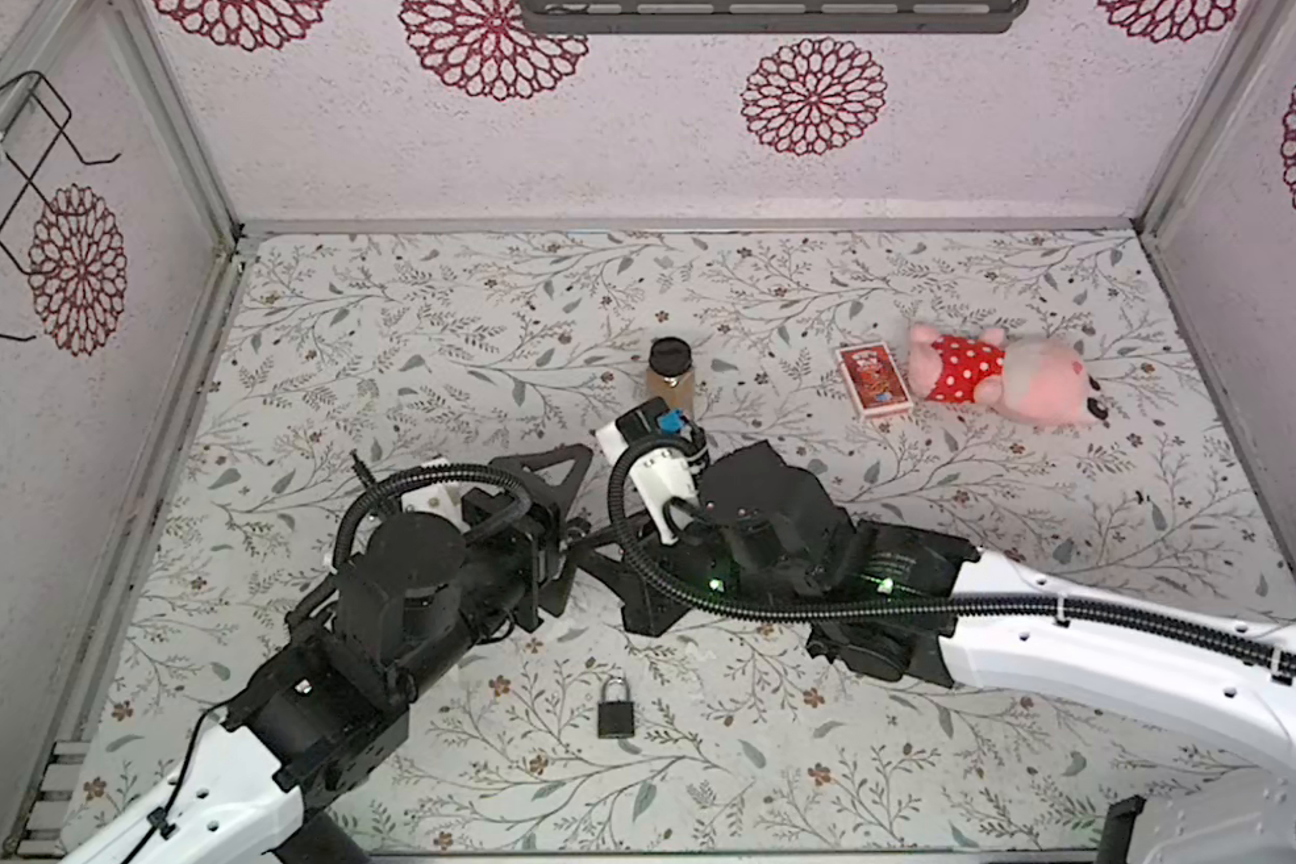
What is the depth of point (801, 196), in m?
1.266
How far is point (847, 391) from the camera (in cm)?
106.8
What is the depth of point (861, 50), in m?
1.105
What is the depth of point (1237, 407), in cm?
112.8
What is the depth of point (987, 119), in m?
1.168
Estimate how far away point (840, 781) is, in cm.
82.2
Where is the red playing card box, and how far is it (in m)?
(871, 372), 1.070 m
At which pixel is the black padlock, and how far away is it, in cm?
(612, 718), 85.0 cm
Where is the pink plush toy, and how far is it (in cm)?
(1045, 382), 100.8 cm
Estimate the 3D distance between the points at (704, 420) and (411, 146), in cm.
49.0
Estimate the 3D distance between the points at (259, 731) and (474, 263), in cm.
72.1
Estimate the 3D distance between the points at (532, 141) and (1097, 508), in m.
0.746
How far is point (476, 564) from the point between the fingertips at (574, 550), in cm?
9.8
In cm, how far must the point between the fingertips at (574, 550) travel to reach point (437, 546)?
17.5
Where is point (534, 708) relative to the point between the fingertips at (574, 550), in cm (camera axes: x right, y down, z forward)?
-4.4, 16.9, 13.0
